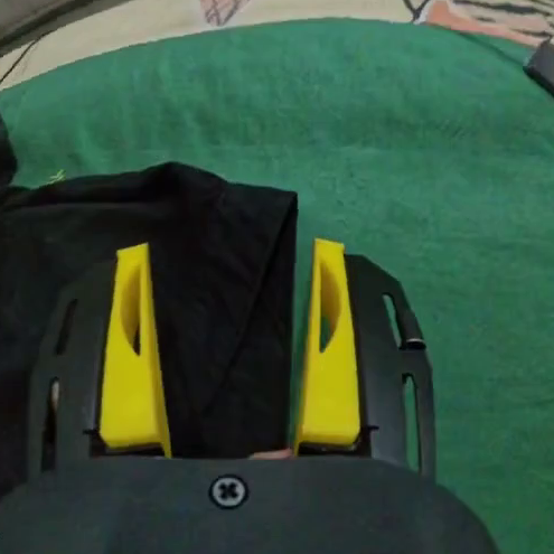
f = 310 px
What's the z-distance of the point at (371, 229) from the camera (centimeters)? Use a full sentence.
In camera coordinates, the point at (371, 229) has a depth of 23.1 centimeters.
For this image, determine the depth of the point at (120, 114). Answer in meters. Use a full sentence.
From where the picture was taken, the point at (120, 114) is about 0.300 meters away.
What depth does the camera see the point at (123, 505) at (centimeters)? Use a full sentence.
The range from the camera to the point at (123, 505) is 4.2 centimeters.
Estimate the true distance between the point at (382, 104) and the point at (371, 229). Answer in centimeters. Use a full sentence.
The real-world distance between the point at (382, 104) and the point at (371, 229) is approximately 12.8 centimeters.
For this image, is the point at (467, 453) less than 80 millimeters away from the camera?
No.
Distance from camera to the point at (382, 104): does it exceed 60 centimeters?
No.
